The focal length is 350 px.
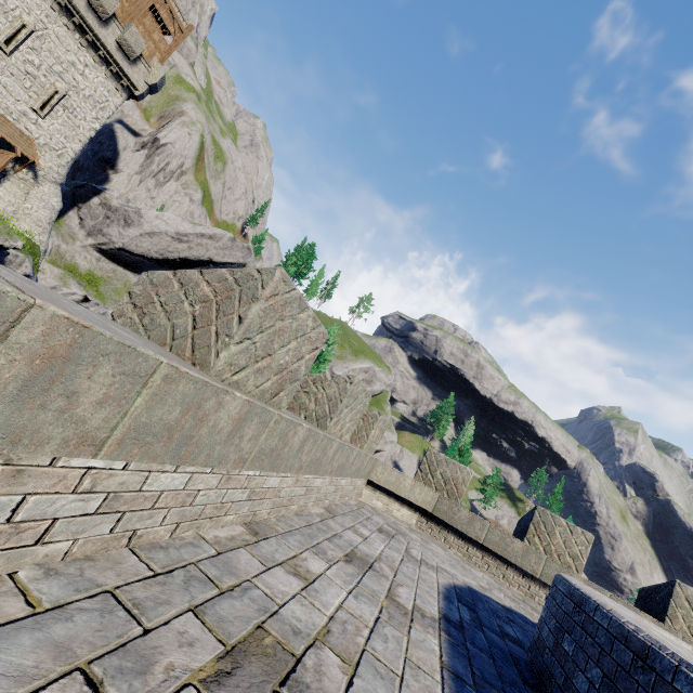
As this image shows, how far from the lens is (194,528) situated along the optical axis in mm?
2555

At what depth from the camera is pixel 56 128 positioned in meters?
24.9

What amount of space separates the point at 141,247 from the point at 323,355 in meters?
33.0

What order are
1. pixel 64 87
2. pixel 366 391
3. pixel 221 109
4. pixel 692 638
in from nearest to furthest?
1. pixel 366 391
2. pixel 692 638
3. pixel 64 87
4. pixel 221 109

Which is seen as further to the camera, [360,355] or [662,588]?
[360,355]

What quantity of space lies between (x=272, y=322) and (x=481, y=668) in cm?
354

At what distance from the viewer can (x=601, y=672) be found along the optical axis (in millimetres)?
2645

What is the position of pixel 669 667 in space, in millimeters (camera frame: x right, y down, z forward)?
(1966, 1953, 2107)

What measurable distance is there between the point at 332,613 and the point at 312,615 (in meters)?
0.33

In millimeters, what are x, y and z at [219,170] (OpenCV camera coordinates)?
(-23752, -32849, 64688)

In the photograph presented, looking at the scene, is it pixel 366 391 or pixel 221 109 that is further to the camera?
pixel 221 109

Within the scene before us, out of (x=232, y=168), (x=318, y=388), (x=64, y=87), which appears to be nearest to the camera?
(x=318, y=388)

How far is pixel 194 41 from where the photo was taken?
70.2 meters

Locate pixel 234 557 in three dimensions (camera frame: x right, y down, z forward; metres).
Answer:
(-0.83, 1.56, 2.57)

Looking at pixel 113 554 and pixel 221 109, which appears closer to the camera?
pixel 113 554

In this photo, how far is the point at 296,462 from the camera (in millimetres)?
3762

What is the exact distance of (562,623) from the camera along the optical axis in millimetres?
3490

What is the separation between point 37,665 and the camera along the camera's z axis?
1.16m

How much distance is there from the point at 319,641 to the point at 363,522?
4.16 m

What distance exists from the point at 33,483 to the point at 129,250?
4046 centimetres

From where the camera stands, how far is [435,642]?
305 centimetres

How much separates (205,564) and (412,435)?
237 feet

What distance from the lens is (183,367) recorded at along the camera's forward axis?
1850mm
